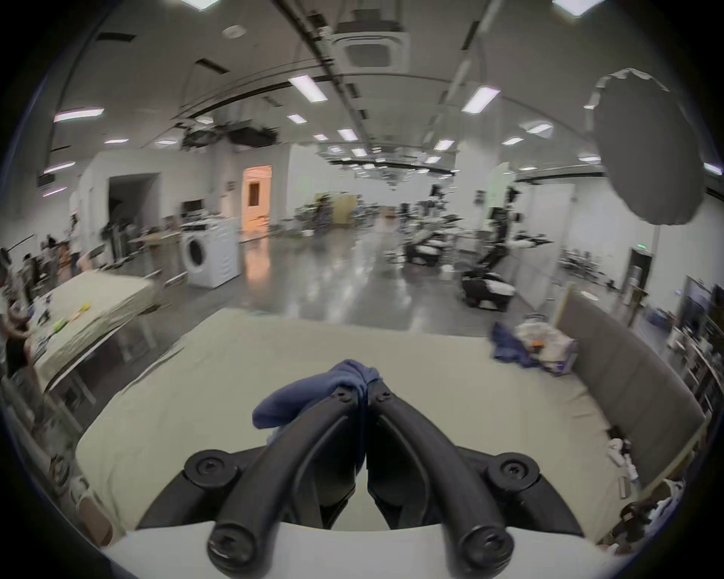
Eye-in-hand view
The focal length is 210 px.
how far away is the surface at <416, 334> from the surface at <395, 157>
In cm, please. 736
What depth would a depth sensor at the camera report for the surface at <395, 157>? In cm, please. 648
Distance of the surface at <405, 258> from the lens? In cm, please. 426
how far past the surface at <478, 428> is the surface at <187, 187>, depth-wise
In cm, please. 421
